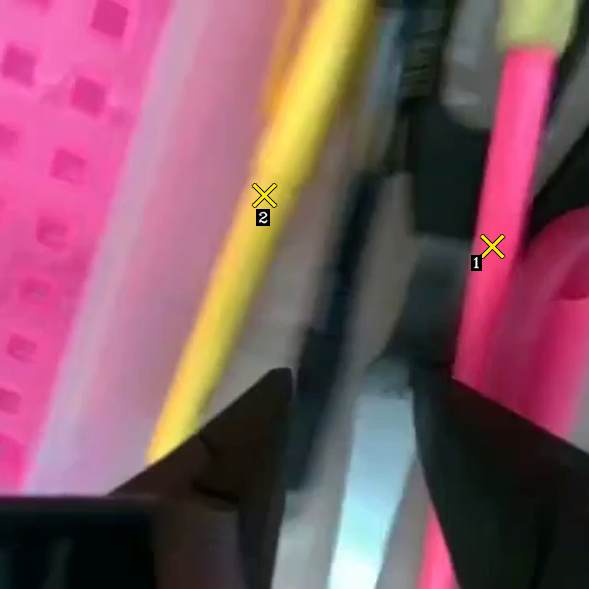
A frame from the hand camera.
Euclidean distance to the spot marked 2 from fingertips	1.7 inches
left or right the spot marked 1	Right
